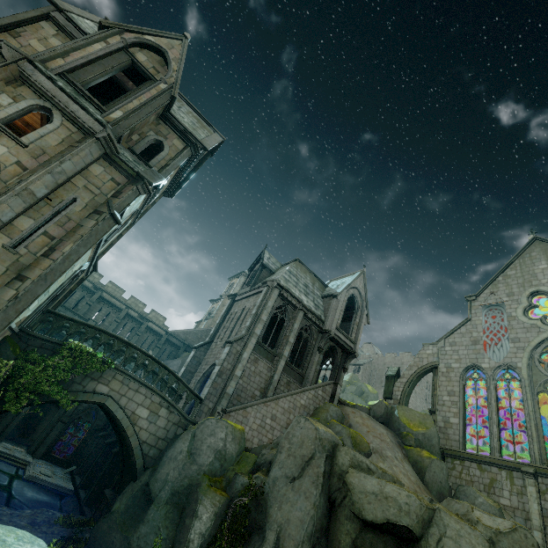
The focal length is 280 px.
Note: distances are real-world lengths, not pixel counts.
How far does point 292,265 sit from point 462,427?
19.4 meters

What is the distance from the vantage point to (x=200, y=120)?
20.6 metres

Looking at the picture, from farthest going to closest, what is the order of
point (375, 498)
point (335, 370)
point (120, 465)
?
point (335, 370) → point (120, 465) → point (375, 498)

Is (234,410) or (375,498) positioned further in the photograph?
(234,410)

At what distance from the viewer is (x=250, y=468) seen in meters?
12.9

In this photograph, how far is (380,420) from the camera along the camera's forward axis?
21817 mm

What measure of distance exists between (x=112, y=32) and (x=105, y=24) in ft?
1.37

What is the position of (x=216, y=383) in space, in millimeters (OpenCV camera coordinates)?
(-3914, 7573, 19449)

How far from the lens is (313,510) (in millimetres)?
10360

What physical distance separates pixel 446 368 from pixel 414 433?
7.57 metres

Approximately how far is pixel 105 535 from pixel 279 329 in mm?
21941

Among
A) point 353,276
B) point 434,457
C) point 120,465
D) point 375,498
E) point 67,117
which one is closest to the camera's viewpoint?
point 375,498

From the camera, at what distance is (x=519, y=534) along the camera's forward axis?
9272 mm

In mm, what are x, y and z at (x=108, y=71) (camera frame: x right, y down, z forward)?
(-8226, -10071, 13940)

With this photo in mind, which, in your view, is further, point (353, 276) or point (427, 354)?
point (353, 276)

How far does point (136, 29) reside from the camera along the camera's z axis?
580 inches

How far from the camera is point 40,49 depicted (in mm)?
13487

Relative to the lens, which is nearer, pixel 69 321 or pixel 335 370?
pixel 69 321

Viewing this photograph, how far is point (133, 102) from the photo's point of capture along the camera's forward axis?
1367cm

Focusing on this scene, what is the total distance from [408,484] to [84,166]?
74.5 ft

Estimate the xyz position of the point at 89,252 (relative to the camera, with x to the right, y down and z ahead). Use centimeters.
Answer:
(-850, -97, 1299)

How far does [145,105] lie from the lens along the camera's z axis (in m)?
14.0

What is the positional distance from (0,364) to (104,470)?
41.5ft
